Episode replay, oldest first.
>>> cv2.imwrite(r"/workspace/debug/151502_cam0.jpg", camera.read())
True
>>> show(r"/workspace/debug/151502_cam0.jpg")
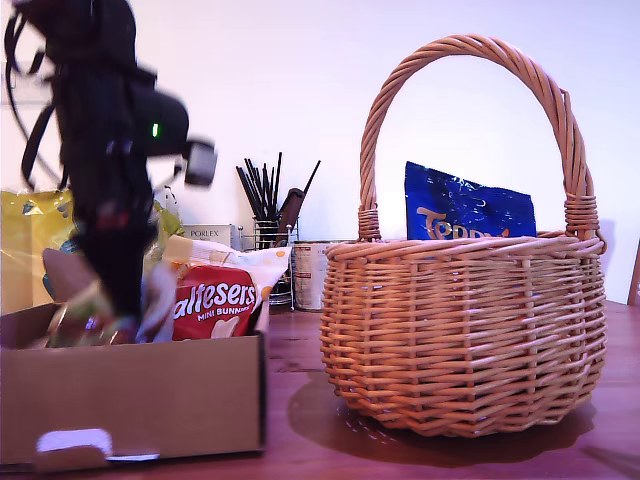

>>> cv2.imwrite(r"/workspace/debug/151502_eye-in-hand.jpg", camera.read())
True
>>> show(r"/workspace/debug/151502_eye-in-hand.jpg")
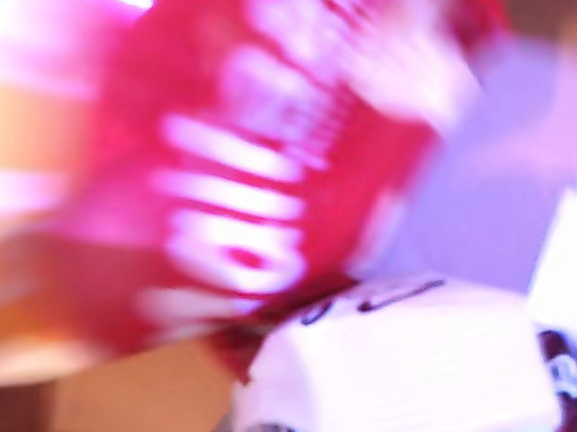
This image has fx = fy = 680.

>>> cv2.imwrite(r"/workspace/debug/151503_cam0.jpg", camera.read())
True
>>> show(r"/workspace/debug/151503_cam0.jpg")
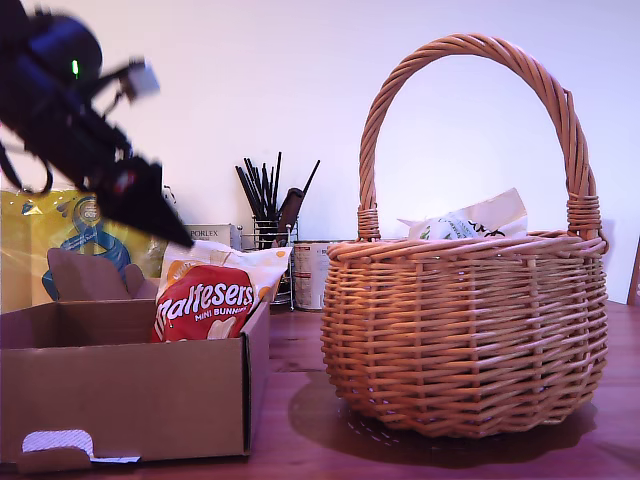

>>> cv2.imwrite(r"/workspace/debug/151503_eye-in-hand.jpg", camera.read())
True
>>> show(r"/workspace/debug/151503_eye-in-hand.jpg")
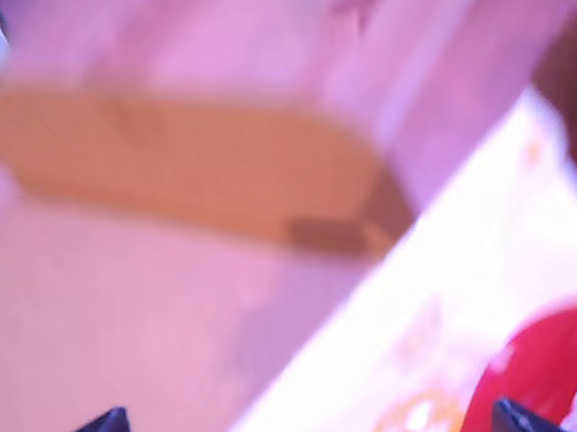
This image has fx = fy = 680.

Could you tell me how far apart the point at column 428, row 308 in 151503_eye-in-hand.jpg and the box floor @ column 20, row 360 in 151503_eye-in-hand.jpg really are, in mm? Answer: 208 mm.
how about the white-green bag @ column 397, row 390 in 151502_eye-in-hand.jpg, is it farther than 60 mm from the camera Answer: Yep.
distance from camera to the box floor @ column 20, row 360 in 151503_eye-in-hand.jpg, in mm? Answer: 301 mm.
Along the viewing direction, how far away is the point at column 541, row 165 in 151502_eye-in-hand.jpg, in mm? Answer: 186 mm.
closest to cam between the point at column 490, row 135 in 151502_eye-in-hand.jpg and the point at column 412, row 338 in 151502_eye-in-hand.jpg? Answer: The point at column 412, row 338 in 151502_eye-in-hand.jpg.
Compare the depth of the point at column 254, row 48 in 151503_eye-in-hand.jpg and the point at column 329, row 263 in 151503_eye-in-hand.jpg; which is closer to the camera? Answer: The point at column 329, row 263 in 151503_eye-in-hand.jpg.
